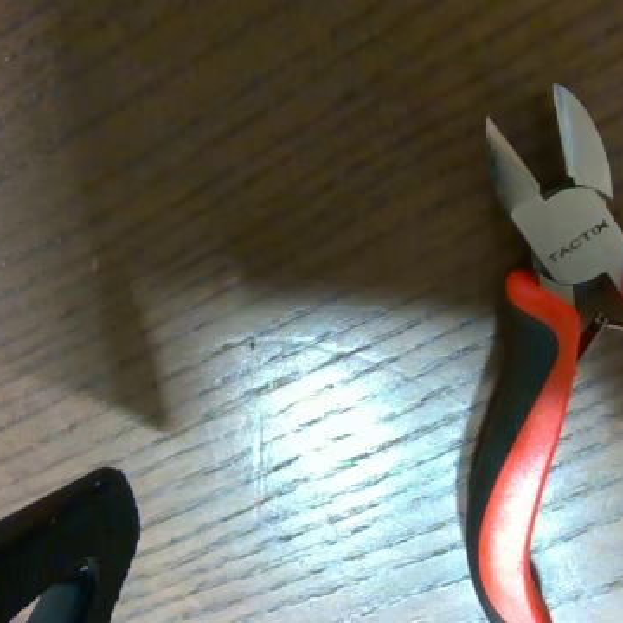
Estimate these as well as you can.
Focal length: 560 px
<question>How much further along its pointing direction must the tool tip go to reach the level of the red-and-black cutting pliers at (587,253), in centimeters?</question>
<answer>1.1 centimeters</answer>
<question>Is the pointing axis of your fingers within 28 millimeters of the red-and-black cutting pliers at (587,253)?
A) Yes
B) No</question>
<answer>B</answer>
